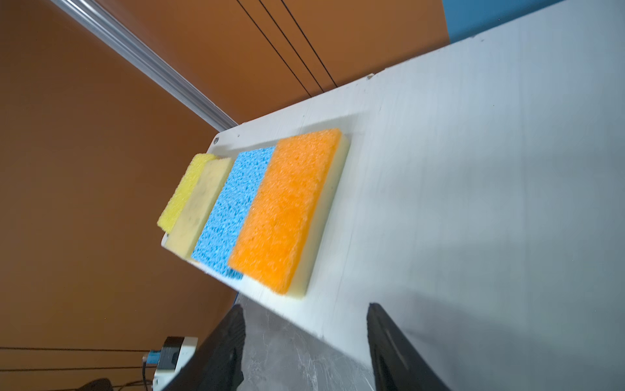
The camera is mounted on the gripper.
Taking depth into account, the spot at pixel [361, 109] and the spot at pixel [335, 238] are 107 mm apart.
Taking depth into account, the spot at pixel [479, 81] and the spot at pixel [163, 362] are 458 mm apart.
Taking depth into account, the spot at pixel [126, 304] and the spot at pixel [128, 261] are 101 mm apart.
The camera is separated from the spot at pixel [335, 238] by 148 mm.
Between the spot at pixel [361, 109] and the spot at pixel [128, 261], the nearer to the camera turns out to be the spot at pixel [361, 109].
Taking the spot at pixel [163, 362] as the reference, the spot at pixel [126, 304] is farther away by 237 mm.
